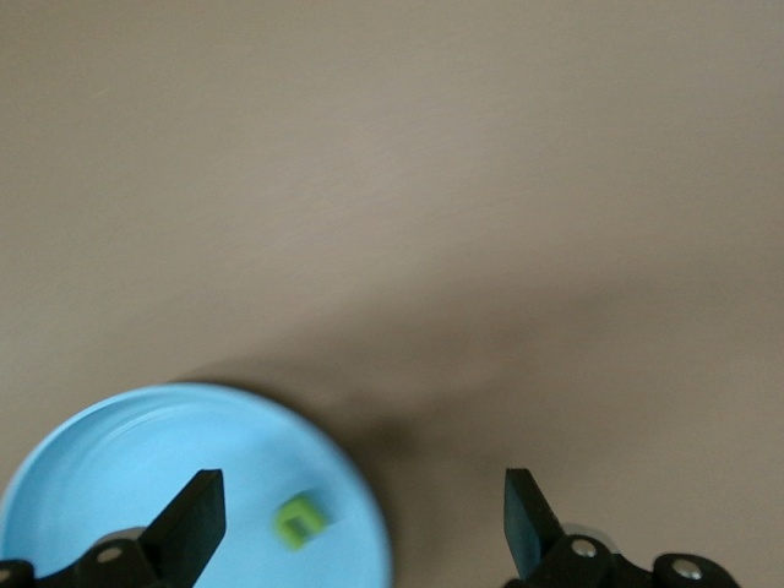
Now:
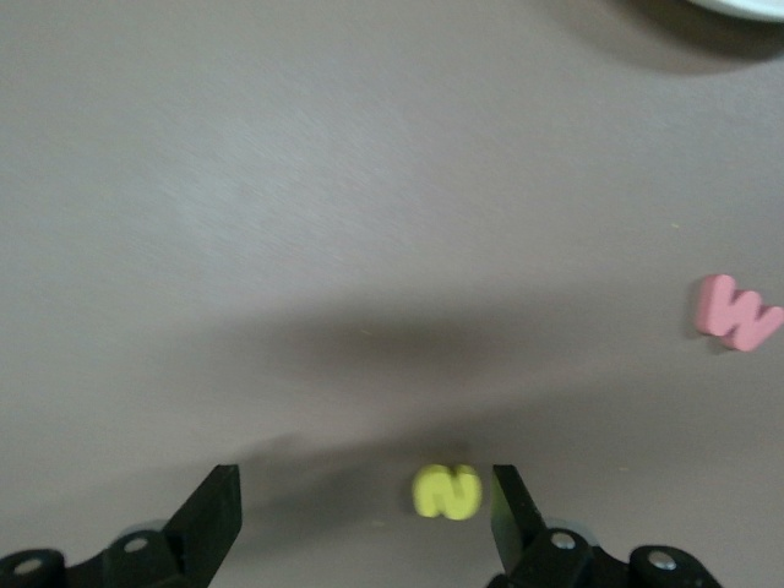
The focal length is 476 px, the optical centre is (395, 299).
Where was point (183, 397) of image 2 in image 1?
[675, 165]
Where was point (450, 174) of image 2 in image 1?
out of view
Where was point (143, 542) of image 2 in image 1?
on the gripper
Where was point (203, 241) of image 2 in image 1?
[677, 39]
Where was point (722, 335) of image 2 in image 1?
out of view
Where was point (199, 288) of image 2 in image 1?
[677, 77]
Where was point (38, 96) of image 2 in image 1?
out of view
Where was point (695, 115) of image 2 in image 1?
out of view
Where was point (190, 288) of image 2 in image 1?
[671, 78]
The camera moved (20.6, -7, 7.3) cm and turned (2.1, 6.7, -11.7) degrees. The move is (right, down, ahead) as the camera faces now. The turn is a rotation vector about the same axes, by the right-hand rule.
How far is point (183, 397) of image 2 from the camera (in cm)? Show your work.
In image 1: (675, 165)
Lens distortion: small
Without the rotation = (675, 165) rotated by (-2.1, -6.7, 11.7) degrees = (621, 241)
Parallax in x = 621 − 183 = 438 px
Pixels from centre = 621 − 395 = 226 px
Depth = (focal length × move right − pixels from centre × move ahead) / parallax = (476 × 20.6 − 226 × 7.3) / 438 = (9805.6 − 1649.8) / 438 = 8155.8 / 438 = 18.6 cm
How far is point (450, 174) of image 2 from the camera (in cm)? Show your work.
In image 1: out of view, so can't triangulate
Depth by eye ≈ 18.6 cm
